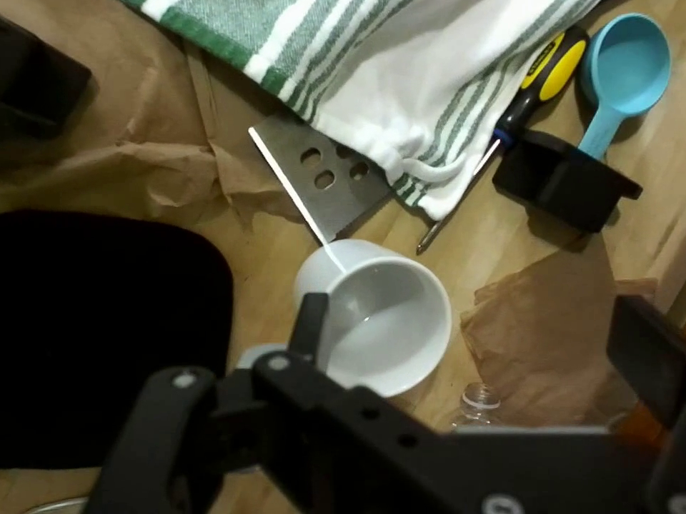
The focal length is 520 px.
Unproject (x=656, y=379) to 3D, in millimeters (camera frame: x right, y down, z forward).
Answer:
(80, 31, 130)

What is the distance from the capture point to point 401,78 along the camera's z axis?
1.150 ft

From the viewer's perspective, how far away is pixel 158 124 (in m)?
0.324

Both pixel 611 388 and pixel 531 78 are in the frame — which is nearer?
pixel 531 78

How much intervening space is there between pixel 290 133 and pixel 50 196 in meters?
0.146

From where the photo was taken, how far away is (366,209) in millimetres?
359

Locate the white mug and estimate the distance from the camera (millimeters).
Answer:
(401,322), 331 millimeters

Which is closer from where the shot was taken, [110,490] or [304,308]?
[110,490]

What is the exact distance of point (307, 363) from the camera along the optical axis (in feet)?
0.381

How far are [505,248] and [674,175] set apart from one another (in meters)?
0.171

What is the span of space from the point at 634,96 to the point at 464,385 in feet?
0.856

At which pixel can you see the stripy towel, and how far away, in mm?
(408,79), 353 mm

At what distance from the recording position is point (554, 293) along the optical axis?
1.393 feet

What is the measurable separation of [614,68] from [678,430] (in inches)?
14.75

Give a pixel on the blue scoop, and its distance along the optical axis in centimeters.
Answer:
(636, 65), 38.8 centimeters

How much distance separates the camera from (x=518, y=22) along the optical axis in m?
0.350

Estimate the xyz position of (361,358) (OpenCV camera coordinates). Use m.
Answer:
(0.011, 0.063, 0.327)

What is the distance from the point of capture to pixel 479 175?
1.278ft

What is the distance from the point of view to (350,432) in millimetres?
86

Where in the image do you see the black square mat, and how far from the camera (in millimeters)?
[87, 335], 335 millimeters
